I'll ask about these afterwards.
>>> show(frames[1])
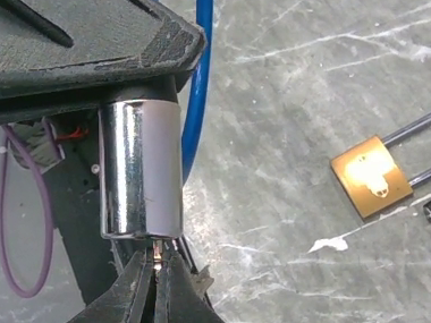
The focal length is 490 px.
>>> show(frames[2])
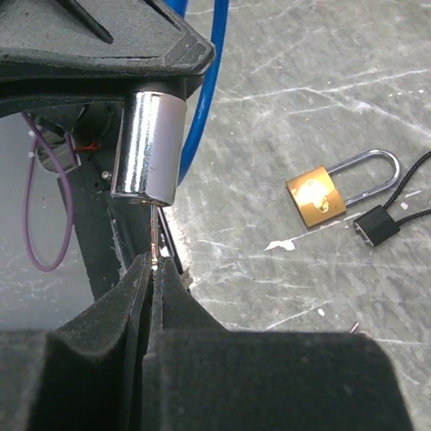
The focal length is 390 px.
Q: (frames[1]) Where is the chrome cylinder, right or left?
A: left
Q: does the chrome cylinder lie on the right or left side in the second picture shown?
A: left
